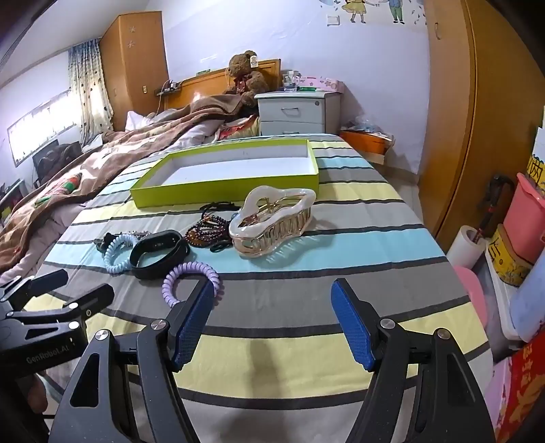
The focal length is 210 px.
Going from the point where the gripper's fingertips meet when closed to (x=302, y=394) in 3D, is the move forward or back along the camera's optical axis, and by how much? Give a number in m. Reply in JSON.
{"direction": "back", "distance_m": 0.035}

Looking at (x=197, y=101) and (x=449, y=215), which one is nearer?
(x=449, y=215)

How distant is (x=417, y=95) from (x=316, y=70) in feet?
2.326

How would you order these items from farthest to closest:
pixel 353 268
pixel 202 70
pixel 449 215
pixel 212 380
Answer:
1. pixel 202 70
2. pixel 449 215
3. pixel 353 268
4. pixel 212 380

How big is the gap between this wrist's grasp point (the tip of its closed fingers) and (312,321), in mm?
40

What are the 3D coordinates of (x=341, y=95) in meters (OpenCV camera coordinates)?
(0.477, -0.905, 1.154)

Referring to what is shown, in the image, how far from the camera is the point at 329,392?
0.305 feet

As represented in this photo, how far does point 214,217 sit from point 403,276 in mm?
195

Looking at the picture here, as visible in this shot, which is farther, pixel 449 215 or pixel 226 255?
pixel 449 215

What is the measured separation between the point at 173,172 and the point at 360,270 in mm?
365

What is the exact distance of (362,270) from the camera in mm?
164

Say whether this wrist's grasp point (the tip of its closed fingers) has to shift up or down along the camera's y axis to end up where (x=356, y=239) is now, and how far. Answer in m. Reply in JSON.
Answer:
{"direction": "up", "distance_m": 0.027}

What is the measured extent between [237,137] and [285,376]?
1.126m

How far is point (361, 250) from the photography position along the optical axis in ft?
0.597

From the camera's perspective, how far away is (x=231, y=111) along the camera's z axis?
3.622 ft

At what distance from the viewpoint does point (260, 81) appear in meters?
1.083

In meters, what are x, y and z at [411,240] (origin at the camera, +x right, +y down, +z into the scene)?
(0.147, 0.012, 0.183)

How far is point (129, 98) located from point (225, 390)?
2.456 meters

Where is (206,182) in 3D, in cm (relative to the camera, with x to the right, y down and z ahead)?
(-7.9, -5.7, 24.5)

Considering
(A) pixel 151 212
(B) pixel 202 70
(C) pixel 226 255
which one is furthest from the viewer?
(B) pixel 202 70

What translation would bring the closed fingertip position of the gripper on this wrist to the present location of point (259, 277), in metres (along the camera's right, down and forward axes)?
(-0.010, 0.004, 0.040)

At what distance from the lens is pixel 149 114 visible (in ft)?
5.536

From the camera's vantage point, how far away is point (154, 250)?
0.664 ft

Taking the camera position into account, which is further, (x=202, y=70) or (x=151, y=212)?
(x=202, y=70)

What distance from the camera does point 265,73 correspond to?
1210 millimetres

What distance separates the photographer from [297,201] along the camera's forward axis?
7.88 inches

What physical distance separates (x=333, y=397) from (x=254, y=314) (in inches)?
3.19
